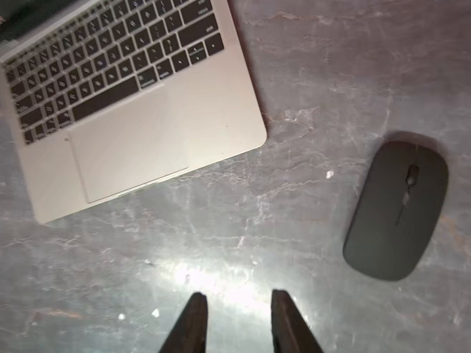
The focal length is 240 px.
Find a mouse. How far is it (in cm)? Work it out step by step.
Location: (407, 179)
Endpoints: (375, 278), (420, 145)
Size in pixels = sqrt((420 - 375)^2 + (278 - 145)^2) = 140 px
Real size ≈ 11.5 cm
Distance from the camera = focal length * real size / size in pixels = 240 * 11.5 / 140 = 19.7 cm
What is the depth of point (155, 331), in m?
0.285
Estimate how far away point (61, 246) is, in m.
0.314
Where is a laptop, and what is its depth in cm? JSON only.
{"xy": [110, 37], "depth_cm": 26.9}
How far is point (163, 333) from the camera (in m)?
0.283
